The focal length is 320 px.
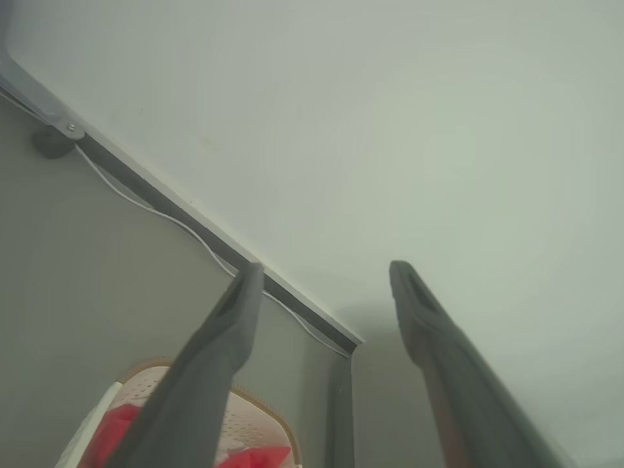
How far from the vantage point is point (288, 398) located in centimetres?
69.2

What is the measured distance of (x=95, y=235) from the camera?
58.4 cm

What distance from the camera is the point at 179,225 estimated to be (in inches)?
29.24

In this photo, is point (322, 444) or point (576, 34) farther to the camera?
point (322, 444)

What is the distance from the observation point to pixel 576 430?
45.45 inches

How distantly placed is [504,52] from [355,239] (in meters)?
0.437

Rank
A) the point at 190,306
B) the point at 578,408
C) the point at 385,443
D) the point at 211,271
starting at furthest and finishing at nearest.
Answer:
the point at 578,408
the point at 211,271
the point at 190,306
the point at 385,443

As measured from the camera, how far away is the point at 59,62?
578mm

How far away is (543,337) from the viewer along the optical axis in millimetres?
847

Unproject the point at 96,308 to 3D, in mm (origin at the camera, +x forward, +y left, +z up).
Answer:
(515, 344, -119)

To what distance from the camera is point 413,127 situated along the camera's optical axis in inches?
22.38

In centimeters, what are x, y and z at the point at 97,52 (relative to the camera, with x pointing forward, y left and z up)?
(56.2, 36.9, 31.2)

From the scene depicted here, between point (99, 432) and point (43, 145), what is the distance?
1.646 feet

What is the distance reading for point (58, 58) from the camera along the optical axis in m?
0.574

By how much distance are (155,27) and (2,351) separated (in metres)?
0.521

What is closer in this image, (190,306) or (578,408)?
(190,306)

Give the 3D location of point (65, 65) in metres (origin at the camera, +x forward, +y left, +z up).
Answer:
(0.580, 0.437, 0.301)

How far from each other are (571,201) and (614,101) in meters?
0.195

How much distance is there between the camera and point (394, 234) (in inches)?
27.81

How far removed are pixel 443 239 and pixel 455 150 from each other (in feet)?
0.683

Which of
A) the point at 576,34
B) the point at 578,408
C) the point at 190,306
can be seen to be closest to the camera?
the point at 576,34

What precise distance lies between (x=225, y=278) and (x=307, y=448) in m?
0.413

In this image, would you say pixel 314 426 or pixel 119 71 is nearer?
pixel 119 71
